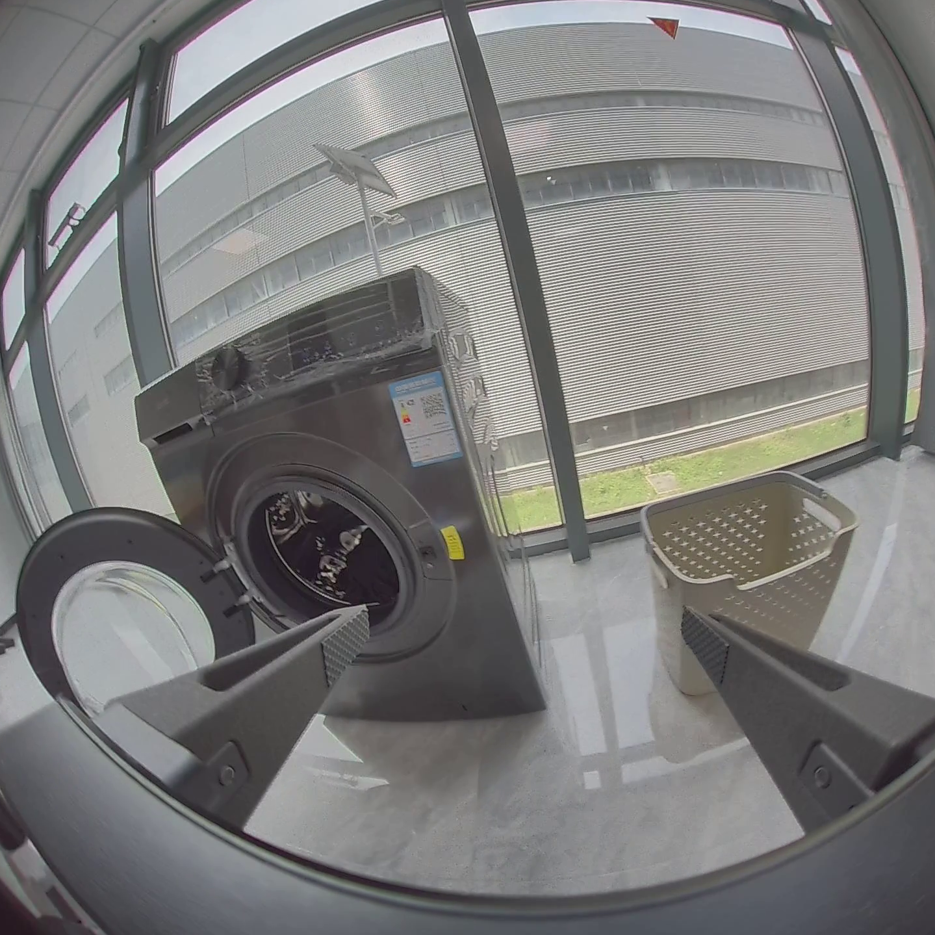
(1) What's the label near <422, 408>'s width? (in cm) No need to be exact.
Solution: 7
(2) What is the maximum extent of the label near <422, 408>? (in cm) No need to be exact.
Solution: 11
